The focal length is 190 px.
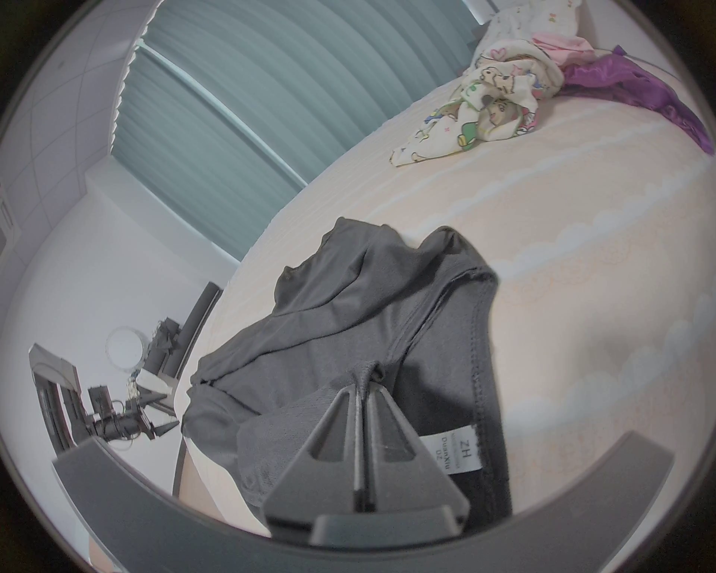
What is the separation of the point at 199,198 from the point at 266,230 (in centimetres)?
130.9

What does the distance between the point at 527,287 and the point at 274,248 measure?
2.054 feet

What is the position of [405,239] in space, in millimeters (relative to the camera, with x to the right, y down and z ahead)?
(44, -43, 171)

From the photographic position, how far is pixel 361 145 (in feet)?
2.577

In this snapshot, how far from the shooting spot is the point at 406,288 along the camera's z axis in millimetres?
122

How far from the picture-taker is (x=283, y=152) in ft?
4.314

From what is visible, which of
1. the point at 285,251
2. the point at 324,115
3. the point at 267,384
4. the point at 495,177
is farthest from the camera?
the point at 324,115

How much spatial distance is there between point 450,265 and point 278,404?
0.178 metres

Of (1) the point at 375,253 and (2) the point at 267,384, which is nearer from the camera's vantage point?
(1) the point at 375,253

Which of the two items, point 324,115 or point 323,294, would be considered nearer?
point 323,294

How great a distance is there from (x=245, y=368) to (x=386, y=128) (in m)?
0.980

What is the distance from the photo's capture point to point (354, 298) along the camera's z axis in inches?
5.57

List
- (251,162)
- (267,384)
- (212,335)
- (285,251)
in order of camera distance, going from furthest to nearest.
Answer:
(251,162) > (212,335) > (285,251) > (267,384)

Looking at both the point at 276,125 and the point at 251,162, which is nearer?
the point at 276,125

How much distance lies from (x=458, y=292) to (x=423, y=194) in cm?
13.8

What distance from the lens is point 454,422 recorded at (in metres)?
0.070

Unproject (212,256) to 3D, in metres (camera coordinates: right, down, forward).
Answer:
(-1.880, -0.386, 2.124)

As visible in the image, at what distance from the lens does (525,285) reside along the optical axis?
83mm

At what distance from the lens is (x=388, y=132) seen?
0.585m

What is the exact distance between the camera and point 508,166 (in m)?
0.130

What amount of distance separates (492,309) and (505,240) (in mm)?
49

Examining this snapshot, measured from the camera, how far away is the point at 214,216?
182.2 cm

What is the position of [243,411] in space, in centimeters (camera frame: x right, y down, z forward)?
(-12.5, 13.7, 17.2)
